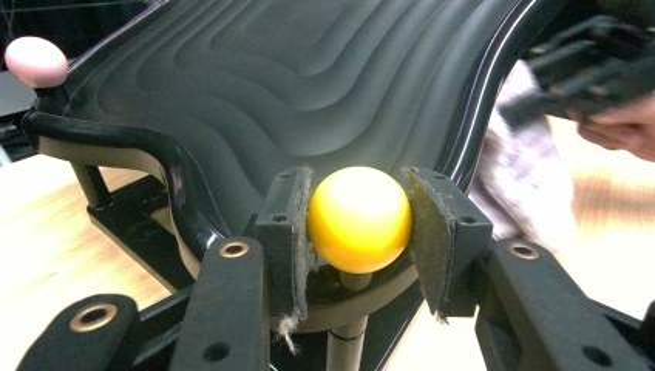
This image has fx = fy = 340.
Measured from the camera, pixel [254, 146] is 18cm away.
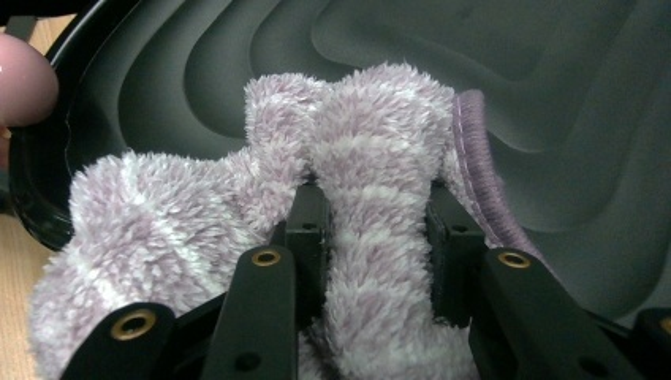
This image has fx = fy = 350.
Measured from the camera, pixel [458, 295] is 8cm away.
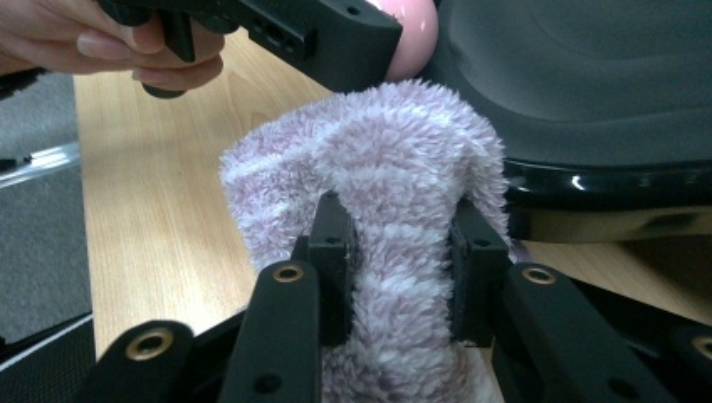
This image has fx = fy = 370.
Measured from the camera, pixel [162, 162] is 25cm away.
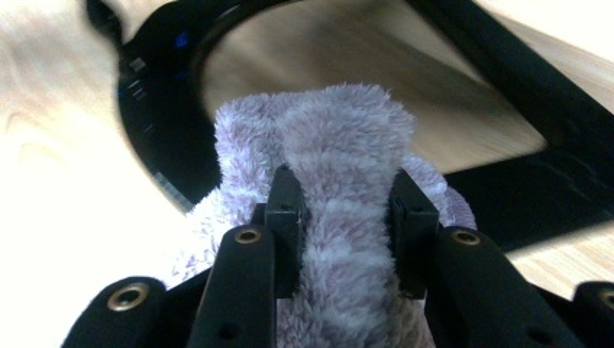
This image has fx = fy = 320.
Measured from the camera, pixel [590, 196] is 14cm away.
